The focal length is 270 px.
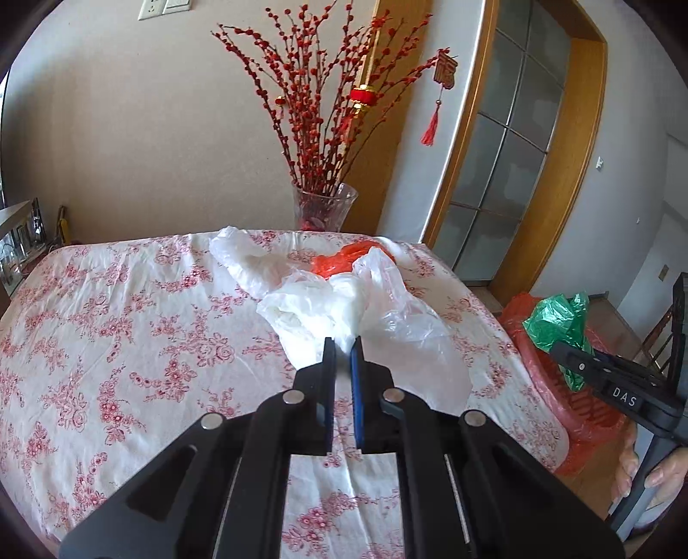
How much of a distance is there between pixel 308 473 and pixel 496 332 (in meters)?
0.284

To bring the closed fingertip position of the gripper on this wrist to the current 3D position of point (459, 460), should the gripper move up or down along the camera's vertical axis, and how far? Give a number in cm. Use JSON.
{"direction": "down", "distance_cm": 1.8}

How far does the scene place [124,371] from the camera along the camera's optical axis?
0.158 metres

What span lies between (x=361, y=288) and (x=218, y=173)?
0.701m

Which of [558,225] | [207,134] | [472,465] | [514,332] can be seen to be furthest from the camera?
[558,225]

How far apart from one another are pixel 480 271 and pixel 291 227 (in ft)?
4.539

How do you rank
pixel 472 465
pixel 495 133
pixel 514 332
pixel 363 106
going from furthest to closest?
pixel 495 133 → pixel 514 332 → pixel 363 106 → pixel 472 465

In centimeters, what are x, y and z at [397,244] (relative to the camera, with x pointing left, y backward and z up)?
(-8.5, -39.8, 5.7)

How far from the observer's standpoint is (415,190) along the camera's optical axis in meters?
0.837

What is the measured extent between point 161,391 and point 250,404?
75 mm

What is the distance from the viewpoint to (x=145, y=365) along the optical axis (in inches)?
6.75

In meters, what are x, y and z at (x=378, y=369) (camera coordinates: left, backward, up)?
(-0.014, -0.096, -0.034)

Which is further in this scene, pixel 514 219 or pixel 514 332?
pixel 514 219

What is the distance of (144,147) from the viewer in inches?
20.69

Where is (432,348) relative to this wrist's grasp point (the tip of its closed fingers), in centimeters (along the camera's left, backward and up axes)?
(-5.1, -0.8, -0.3)

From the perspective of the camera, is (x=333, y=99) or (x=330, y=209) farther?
(x=333, y=99)

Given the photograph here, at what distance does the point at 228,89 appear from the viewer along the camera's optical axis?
1.686 feet

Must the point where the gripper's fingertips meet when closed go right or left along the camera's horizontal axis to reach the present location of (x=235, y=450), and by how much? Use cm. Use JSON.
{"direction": "left", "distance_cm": 3.1}

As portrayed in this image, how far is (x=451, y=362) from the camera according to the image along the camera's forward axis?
0.450 ft

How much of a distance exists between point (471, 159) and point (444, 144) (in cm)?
50.9

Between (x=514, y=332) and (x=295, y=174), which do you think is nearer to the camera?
(x=514, y=332)

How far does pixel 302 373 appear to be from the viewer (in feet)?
0.305

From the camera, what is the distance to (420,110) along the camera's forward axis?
0.662 metres

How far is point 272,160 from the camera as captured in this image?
0.676 metres

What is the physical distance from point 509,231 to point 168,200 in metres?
1.827

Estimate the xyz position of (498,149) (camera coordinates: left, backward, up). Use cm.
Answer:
(-82.9, -109.8, 69.6)

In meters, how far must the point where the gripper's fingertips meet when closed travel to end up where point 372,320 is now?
0.023
